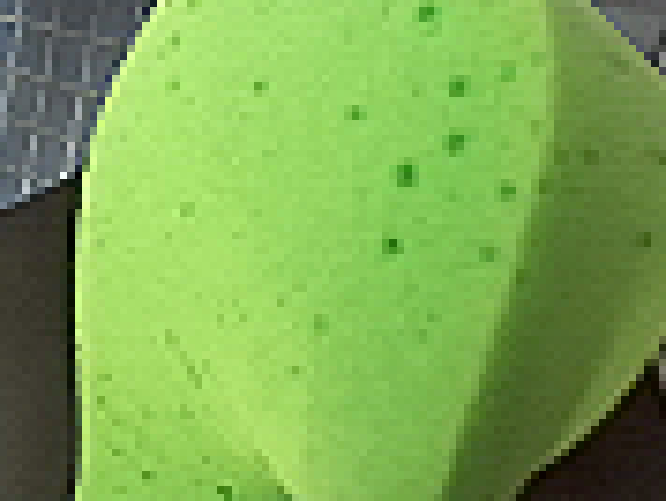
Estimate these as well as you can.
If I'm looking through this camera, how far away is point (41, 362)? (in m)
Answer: Maybe 0.364 m.
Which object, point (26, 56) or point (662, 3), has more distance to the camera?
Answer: Point (26, 56), by depth.
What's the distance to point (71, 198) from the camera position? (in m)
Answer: It's about 0.366 m away.
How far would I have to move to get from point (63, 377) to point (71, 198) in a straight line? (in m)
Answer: The distance is about 0.104 m.
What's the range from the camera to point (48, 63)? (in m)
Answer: Around 0.627 m.
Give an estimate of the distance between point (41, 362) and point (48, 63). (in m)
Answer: ~0.387 m
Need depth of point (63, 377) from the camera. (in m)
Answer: Maybe 0.356 m.
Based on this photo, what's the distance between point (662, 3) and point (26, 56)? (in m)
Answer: About 0.564 m apart.
